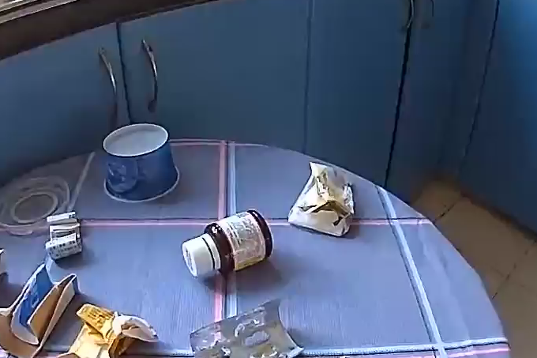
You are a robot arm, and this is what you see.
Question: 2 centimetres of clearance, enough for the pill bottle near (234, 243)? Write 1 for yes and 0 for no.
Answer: 0

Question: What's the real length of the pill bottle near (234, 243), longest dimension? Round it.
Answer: around 7 centimetres

